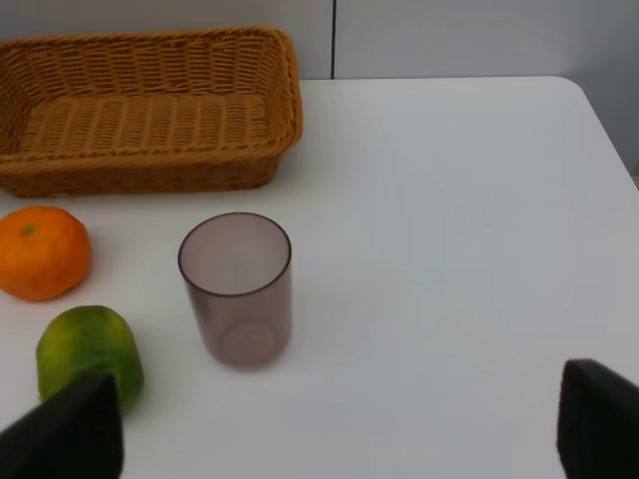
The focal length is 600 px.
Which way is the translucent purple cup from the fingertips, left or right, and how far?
Left by 6.0 cm
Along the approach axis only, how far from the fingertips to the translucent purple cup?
27.4 cm
